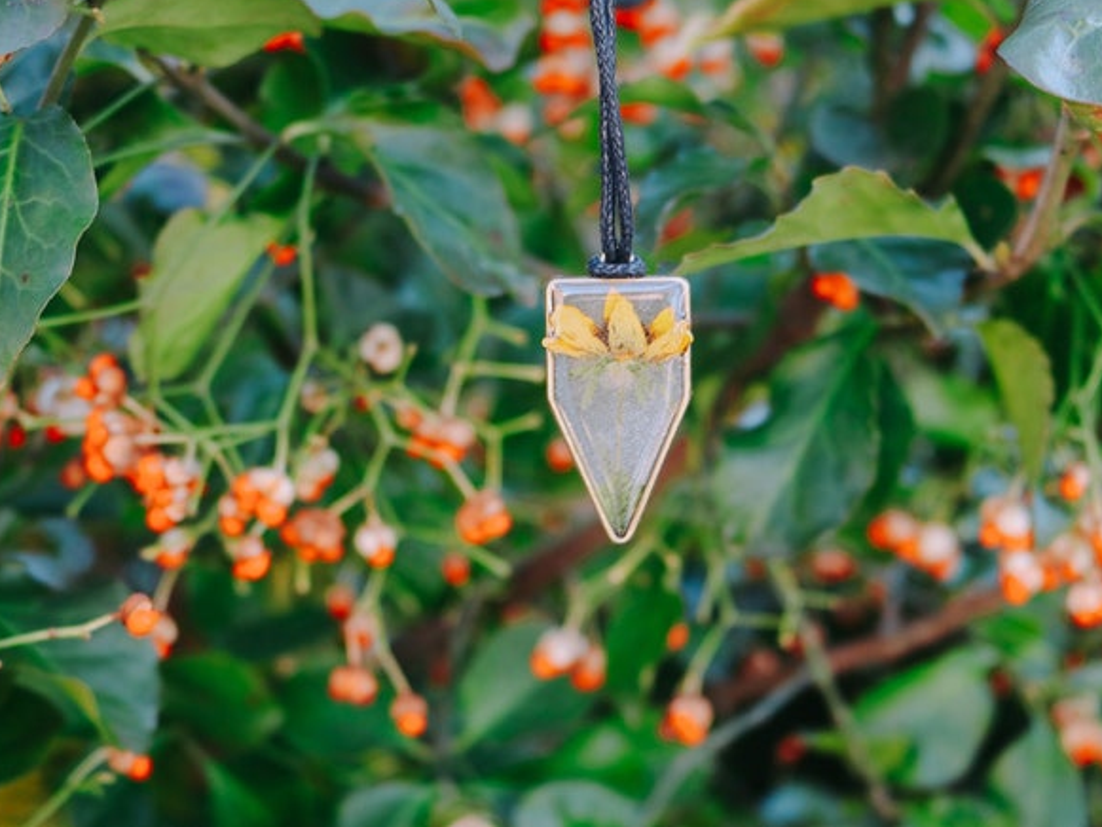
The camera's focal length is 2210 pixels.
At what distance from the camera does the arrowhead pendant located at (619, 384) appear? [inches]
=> 14.5 inches
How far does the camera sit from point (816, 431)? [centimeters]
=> 47.8 centimeters
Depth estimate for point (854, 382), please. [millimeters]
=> 480 millimeters
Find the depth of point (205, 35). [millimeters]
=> 404 millimeters
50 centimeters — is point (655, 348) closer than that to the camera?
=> yes
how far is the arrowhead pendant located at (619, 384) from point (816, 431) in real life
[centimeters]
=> 11.9 centimeters
